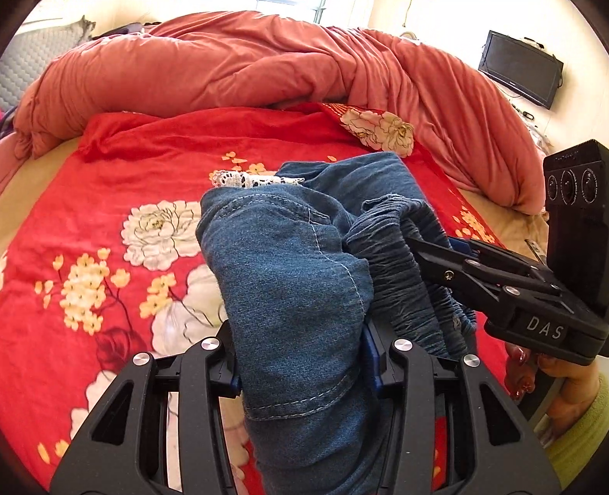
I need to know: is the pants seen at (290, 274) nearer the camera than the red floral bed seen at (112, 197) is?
yes
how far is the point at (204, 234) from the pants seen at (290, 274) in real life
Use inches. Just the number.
2.0
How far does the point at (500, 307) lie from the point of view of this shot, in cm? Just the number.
7.0
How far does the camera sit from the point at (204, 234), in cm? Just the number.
10.6
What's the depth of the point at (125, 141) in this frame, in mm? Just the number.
307
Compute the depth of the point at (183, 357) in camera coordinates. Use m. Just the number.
0.067
